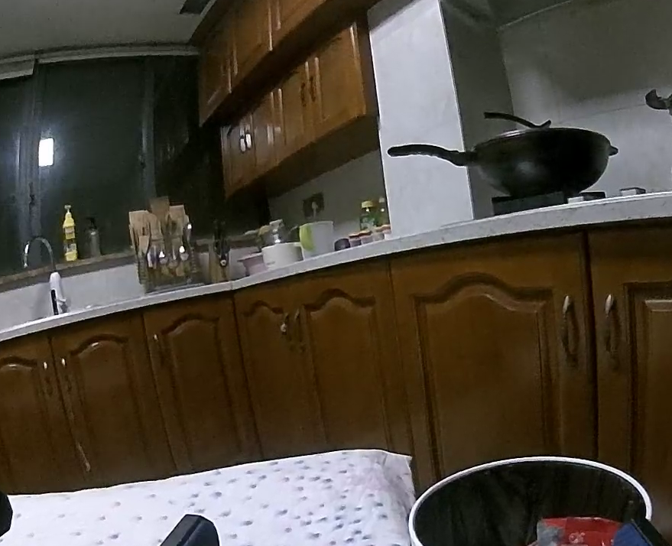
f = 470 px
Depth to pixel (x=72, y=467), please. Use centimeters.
Estimated at 134.4 centimeters.
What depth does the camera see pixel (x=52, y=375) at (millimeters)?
Approximately 1373 millimeters.
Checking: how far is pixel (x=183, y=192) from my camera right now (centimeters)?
241.5 centimeters from the camera.
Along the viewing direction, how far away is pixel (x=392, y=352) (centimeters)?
It's roughly 103.9 centimeters from the lens.
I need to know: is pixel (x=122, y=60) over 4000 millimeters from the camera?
no
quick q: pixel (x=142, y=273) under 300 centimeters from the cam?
yes
